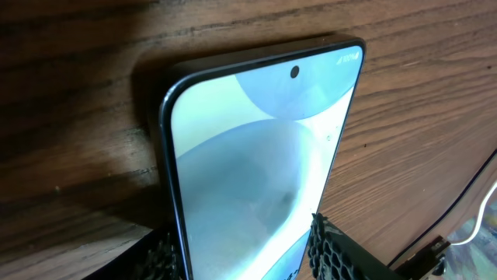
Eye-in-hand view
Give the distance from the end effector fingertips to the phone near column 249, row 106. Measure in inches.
Close to 2.0 in.
